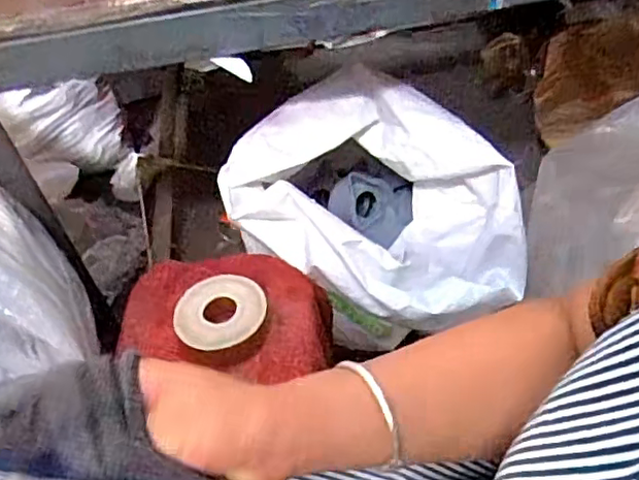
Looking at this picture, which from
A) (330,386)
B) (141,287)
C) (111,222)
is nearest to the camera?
(330,386)

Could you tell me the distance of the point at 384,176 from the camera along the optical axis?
0.95m

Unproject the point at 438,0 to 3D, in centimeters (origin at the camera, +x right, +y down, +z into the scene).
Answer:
(11.1, -22.4, 58.2)

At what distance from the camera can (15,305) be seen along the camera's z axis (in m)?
0.54

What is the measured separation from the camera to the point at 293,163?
0.77 metres

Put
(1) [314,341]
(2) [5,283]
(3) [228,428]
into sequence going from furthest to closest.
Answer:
(1) [314,341]
(2) [5,283]
(3) [228,428]

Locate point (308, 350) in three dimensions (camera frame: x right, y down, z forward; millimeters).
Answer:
(-12, 118, 667)

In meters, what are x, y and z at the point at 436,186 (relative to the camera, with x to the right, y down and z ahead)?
(0.160, -0.073, 0.847)

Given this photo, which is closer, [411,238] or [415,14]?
[415,14]

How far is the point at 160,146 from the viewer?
5.133 feet

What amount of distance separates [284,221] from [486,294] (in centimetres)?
26.1

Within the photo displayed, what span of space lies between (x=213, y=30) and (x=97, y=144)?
96.9 centimetres

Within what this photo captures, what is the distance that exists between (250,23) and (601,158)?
17.20 inches

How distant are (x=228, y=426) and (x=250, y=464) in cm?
2.7

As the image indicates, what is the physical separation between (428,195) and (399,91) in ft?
0.49

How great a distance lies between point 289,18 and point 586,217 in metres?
0.49

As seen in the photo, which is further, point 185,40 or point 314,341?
point 314,341

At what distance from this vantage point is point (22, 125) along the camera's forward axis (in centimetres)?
133.1

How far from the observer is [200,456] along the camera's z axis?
1.009 ft

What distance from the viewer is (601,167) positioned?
74.3cm

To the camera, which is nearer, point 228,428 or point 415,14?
point 228,428

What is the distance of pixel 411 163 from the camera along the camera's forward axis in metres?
0.79

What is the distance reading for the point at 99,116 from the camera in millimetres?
1437
